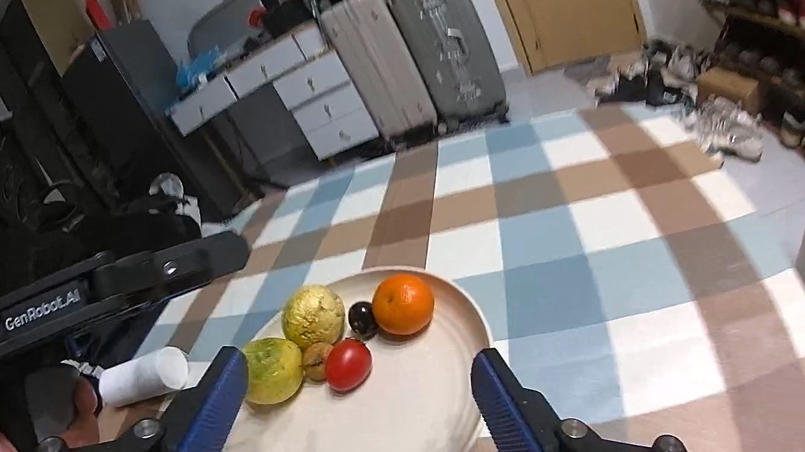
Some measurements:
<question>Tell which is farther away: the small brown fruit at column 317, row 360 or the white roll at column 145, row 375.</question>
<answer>white roll</answer>
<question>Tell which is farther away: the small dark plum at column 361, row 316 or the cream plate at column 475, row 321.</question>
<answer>small dark plum</answer>
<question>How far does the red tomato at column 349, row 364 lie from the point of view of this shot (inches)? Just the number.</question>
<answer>9.3</answer>
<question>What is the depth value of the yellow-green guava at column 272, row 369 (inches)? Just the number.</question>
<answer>9.5</answer>
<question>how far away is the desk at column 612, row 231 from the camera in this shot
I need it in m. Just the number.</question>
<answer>0.240</answer>
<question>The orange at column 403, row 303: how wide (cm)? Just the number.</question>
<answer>4.5</answer>
